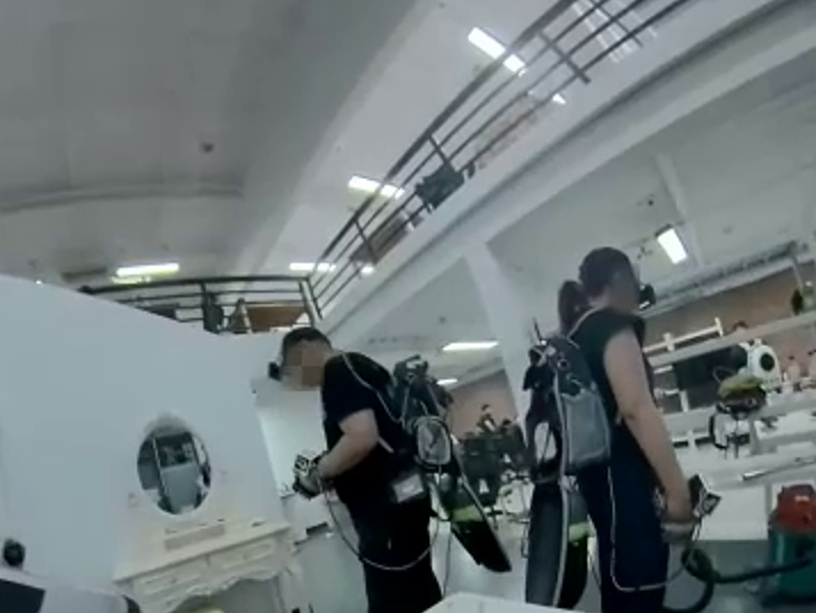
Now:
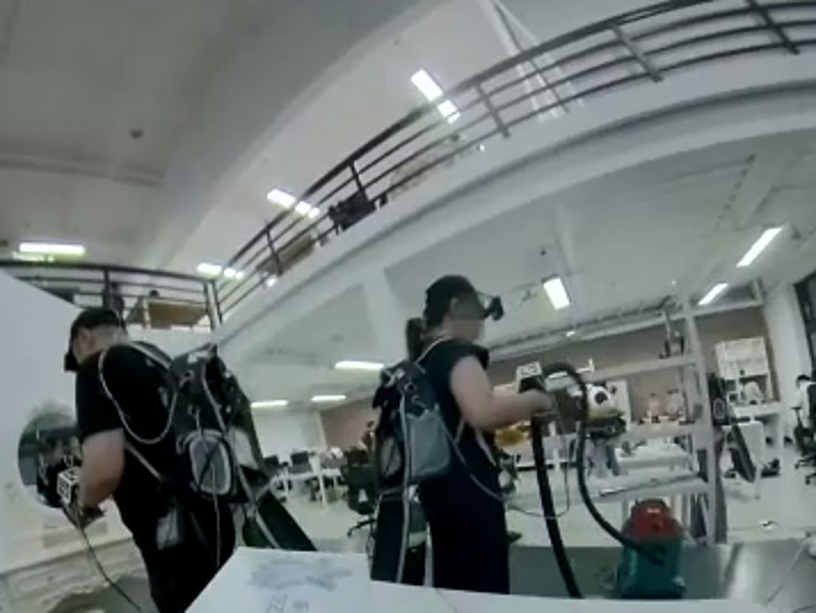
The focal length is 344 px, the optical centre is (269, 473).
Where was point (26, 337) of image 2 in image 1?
[136, 355]
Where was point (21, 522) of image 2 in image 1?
[144, 529]
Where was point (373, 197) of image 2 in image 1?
[460, 168]
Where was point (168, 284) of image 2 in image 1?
[263, 288]
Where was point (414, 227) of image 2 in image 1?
[510, 194]
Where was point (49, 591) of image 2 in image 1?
[172, 593]
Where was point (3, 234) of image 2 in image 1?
[99, 262]
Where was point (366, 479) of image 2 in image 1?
[487, 468]
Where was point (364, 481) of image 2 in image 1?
[485, 471]
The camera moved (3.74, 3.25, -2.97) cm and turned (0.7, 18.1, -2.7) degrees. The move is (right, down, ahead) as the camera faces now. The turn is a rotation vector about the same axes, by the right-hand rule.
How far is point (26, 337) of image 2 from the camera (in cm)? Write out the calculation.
Match in image 1: (136, 355)
Lens distortion: too large to triangulate
Depth by eye ≈ 172.9 cm
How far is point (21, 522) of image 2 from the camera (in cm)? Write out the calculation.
Match in image 1: (144, 529)
Lens distortion: too large to triangulate
Depth by eye ≈ 165.9 cm
